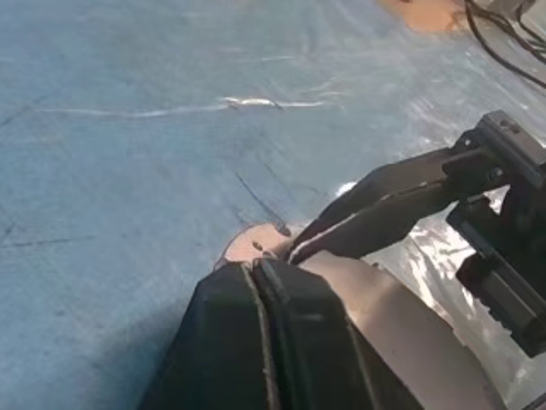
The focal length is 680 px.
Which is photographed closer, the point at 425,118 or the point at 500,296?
the point at 500,296

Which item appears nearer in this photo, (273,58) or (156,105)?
(156,105)

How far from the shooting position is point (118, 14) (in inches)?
12.38

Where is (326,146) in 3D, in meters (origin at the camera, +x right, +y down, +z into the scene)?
(0.026, -0.029, 0.344)

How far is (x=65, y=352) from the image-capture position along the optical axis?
0.162 m

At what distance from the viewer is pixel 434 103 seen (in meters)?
0.501

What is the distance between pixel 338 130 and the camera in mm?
367

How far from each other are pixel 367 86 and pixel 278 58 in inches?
3.06

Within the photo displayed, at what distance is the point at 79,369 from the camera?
6.33 inches

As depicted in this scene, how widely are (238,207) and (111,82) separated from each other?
72 millimetres

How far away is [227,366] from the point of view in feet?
0.222

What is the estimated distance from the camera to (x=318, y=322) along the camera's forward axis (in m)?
0.077

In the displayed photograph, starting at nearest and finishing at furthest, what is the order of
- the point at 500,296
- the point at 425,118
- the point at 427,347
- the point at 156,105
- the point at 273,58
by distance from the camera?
the point at 427,347 → the point at 500,296 → the point at 156,105 → the point at 273,58 → the point at 425,118

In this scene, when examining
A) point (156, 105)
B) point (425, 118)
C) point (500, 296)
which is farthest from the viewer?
point (425, 118)

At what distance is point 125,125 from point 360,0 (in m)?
0.400

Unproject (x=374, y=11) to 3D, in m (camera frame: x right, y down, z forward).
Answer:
(0.085, -0.165, 0.603)

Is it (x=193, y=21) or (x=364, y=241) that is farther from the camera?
(x=193, y=21)

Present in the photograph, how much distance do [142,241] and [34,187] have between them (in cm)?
3.7

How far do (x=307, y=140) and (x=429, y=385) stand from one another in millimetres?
181

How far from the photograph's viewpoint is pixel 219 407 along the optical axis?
6.3 centimetres

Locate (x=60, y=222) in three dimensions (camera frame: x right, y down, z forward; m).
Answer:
(-0.063, 0.005, 0.194)

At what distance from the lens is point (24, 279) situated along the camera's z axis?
0.170m

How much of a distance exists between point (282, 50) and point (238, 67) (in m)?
0.064
